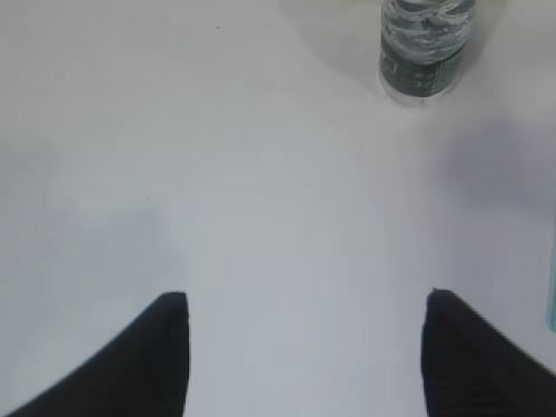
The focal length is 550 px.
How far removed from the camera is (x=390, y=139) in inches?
17.01

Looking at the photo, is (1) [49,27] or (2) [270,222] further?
(1) [49,27]

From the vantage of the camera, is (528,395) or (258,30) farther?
(258,30)

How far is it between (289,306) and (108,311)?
14.3 centimetres

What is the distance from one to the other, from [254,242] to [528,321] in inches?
8.13

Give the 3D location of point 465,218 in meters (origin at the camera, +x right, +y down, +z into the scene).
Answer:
(0.141, 0.007, 0.408)

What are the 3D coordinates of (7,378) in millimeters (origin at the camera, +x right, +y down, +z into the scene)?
(-208, 131, 438)

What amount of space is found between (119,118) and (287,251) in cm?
19.0

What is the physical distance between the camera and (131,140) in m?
0.47

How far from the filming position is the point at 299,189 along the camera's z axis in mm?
435

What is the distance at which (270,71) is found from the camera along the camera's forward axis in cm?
46.4

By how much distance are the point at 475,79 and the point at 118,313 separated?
0.34 m

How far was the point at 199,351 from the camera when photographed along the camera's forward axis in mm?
418

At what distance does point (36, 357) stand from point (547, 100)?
44.4 cm

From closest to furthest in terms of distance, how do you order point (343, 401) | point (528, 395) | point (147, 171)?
point (528, 395) → point (343, 401) → point (147, 171)

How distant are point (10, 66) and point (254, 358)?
0.34m

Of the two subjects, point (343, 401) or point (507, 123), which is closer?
point (343, 401)

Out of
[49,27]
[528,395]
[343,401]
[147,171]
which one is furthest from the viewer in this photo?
[49,27]

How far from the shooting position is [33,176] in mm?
476

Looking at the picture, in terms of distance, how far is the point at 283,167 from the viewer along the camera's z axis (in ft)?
1.45

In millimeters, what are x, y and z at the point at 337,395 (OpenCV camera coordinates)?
(42, 132, 394)

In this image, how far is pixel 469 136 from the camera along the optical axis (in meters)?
0.42

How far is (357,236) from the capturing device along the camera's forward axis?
1.372 feet
